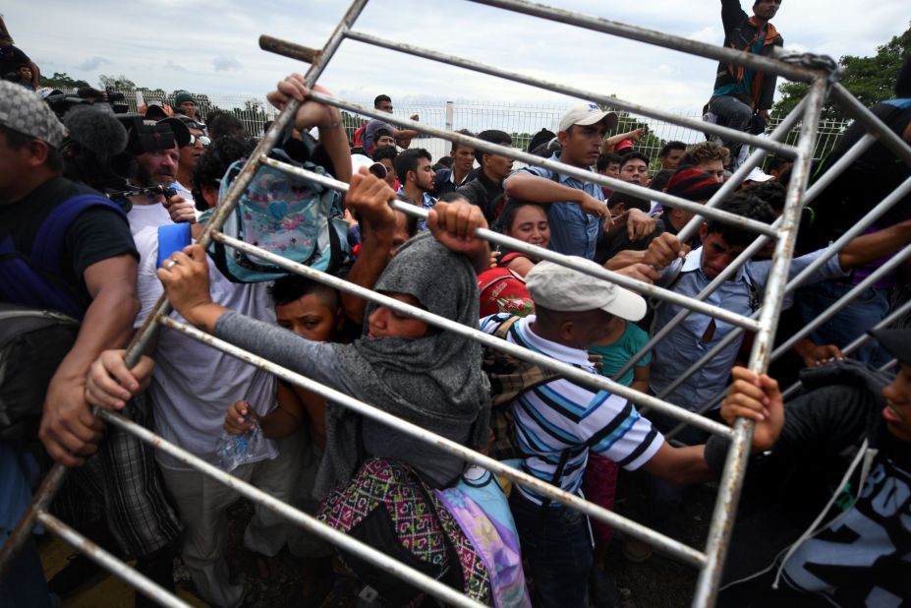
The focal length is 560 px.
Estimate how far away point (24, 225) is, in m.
1.119
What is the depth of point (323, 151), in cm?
126.3
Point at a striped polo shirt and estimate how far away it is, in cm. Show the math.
Pixel: (571, 418)
Endpoints: (483, 320), (628, 469)
Apparent size = sqrt((628 - 483)^2 + (469 - 320)^2) = 208 px
True size ≈ 43.0 cm
Distance = focal length * true size / apparent size = 560 * 43.0 / 208 = 115.8 cm
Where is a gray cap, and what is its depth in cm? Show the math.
Pixel: (581, 291)
Endpoints: (525, 277), (645, 308)
Apparent size = sqrt((645 - 525)^2 + (308 - 277)^2) = 124 px
True size ≈ 25.6 cm
Distance = focal length * true size / apparent size = 560 * 25.6 / 124 = 115.6 cm
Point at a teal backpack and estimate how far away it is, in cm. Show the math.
Pixel: (282, 222)
Endpoints: (199, 220), (343, 214)
Apparent size = sqrt((343 - 199)^2 + (220 - 214)^2) = 144 px
True size ≈ 29.2 cm
Distance = focal length * true size / apparent size = 560 * 29.2 / 144 = 113.6 cm
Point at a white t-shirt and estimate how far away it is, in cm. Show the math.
Pixel: (200, 366)
Endpoints: (155, 228), (216, 464)
Apparent size = sqrt((216 - 155)^2 + (464 - 228)^2) = 244 px
True size ≈ 56.8 cm
Distance = focal length * true size / apparent size = 560 * 56.8 / 244 = 130.4 cm
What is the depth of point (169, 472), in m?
1.357
